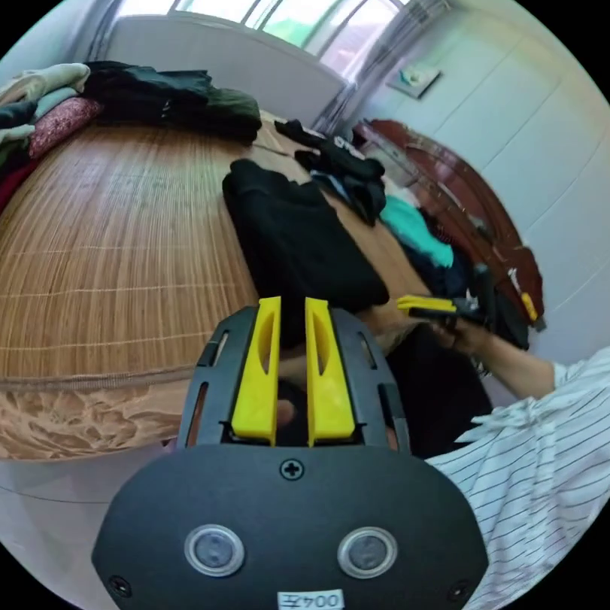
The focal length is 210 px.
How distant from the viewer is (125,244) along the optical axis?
0.731 feet

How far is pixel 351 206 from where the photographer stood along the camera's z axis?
762 millimetres

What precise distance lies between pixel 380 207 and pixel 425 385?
0.751 m

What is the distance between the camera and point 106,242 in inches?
8.06

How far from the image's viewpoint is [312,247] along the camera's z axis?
336 millimetres

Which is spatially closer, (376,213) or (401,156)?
(376,213)

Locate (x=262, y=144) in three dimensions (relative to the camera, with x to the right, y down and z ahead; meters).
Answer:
(-0.155, -0.628, 0.682)

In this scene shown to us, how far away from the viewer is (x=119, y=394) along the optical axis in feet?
0.501

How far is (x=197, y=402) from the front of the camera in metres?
0.066

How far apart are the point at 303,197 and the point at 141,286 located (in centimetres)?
34.0

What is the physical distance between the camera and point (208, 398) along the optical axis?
6.6 centimetres

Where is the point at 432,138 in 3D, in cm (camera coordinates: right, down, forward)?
(117.5, -147.9, 136.1)

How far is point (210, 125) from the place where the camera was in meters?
0.486

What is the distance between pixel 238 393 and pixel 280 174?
424 mm

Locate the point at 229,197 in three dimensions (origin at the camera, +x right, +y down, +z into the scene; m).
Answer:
(-0.140, -0.204, 0.355)

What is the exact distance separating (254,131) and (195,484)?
2.768 ft

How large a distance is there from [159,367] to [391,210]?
118.1 cm

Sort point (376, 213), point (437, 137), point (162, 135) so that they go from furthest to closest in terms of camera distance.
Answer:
point (437, 137) → point (376, 213) → point (162, 135)

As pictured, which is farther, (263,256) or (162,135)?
(162,135)

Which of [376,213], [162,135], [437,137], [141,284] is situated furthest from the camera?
[437,137]

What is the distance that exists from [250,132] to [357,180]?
50.1 cm

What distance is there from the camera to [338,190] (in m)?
0.737

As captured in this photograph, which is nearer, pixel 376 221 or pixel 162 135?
pixel 162 135
